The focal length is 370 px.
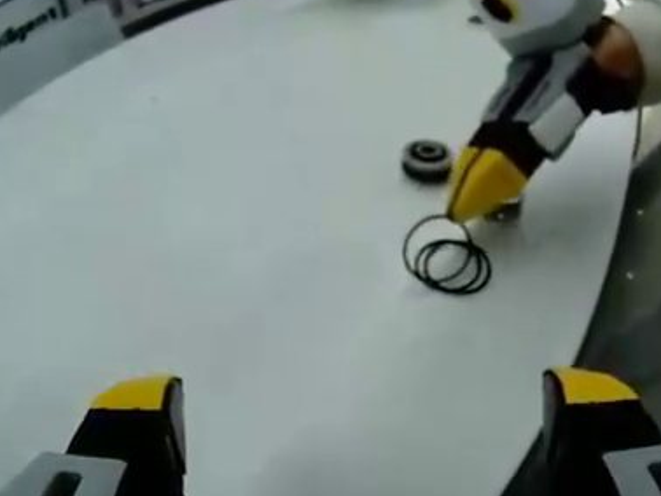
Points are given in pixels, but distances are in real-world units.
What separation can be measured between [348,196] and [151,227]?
169 millimetres

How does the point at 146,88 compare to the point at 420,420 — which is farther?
the point at 146,88

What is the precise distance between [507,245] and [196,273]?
22.0 centimetres

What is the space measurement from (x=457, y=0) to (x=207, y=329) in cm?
92.6

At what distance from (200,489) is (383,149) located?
11.81 inches

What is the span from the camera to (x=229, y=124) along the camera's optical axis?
388 mm

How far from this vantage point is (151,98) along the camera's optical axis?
0.483 meters

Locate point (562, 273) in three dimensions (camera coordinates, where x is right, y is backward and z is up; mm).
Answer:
(156, -217, -21)

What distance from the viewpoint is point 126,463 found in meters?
0.065

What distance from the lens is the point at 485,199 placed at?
19.5 centimetres

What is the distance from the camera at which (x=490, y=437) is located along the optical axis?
16.1cm

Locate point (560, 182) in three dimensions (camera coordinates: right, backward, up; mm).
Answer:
(197, -272, 52)

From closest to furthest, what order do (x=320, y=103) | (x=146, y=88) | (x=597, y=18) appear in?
(x=597, y=18) < (x=320, y=103) < (x=146, y=88)

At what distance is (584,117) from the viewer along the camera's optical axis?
0.167m

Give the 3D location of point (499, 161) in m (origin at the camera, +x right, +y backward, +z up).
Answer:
(0.091, -0.182, 0.046)

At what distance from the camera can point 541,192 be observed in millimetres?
268

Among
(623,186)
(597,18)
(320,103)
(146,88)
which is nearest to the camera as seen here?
(597,18)

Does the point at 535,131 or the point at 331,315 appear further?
the point at 331,315

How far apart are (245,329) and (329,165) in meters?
0.165

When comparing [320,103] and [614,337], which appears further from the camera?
[320,103]

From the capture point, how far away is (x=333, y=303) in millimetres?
227

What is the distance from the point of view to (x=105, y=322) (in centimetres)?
23.1

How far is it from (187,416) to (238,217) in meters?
0.157
